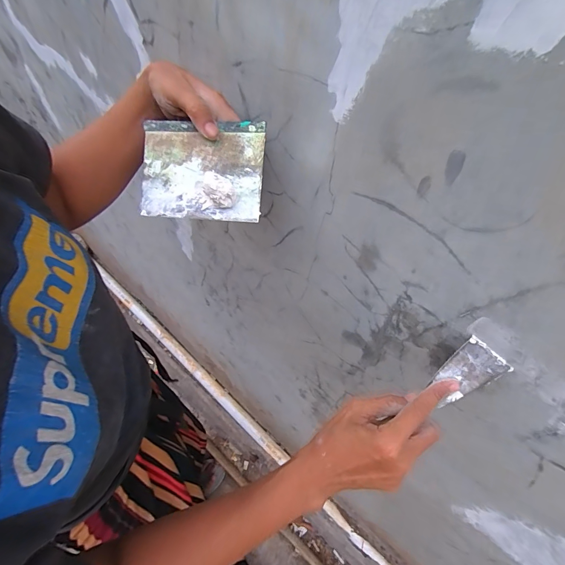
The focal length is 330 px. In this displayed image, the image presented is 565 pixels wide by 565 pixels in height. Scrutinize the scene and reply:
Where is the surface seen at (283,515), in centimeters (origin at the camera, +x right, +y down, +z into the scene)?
(0.1, 19.9, 28.5)

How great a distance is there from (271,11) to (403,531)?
0.95m

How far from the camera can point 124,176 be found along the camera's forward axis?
0.41 metres

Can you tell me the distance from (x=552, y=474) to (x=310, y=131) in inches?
15.47

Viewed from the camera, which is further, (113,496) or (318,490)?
(113,496)

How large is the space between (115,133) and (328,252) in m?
0.28

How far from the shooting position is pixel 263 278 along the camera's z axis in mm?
510

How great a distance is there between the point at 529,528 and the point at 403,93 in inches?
19.93

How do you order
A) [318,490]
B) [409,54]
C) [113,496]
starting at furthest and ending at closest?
[113,496] → [318,490] → [409,54]

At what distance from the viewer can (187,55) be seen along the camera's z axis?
33.6 cm

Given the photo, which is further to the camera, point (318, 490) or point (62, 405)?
point (318, 490)

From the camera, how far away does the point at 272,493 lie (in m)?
0.29

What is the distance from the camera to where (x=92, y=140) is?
385 millimetres

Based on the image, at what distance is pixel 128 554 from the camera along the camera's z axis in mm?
286

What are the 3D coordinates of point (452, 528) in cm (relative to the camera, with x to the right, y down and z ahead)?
(28.5, 41.1, 55.5)

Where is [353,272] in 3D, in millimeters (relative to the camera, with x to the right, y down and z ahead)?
(75, -11, 354)

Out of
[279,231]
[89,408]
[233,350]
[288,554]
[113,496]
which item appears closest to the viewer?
[89,408]

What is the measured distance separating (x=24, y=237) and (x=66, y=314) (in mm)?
70

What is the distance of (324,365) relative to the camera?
538 millimetres

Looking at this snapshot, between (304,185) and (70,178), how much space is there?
0.29 m

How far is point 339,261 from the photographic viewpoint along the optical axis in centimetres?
35.7

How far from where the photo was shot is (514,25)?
16.0cm
